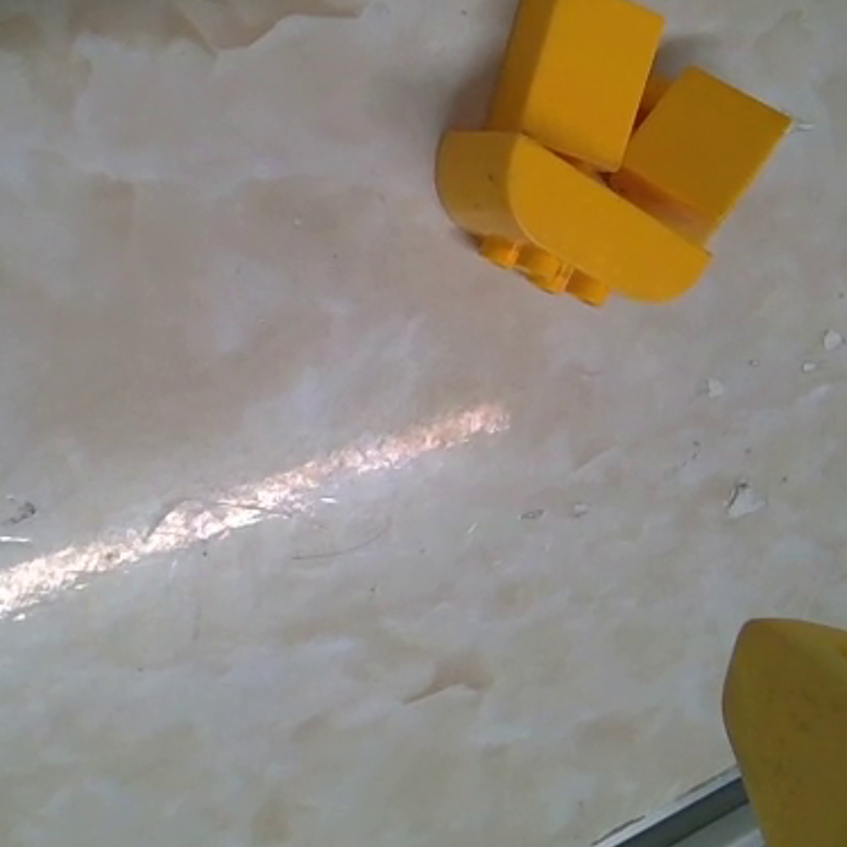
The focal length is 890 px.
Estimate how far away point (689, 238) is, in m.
0.22
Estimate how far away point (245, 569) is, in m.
0.22
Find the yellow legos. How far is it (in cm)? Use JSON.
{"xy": [603, 155], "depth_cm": 21.4}
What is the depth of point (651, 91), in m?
0.23
